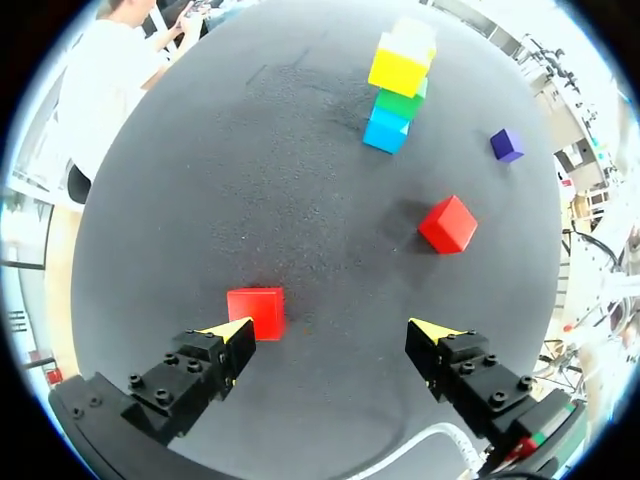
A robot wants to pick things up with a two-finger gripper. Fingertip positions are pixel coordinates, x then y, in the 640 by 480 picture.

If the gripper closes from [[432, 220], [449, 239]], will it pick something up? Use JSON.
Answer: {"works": false, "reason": "too_narrow"}

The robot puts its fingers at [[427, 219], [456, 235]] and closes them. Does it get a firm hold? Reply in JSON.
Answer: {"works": false, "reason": "too_narrow"}

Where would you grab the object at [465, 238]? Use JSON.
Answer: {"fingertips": [[402, 206], [473, 246]]}

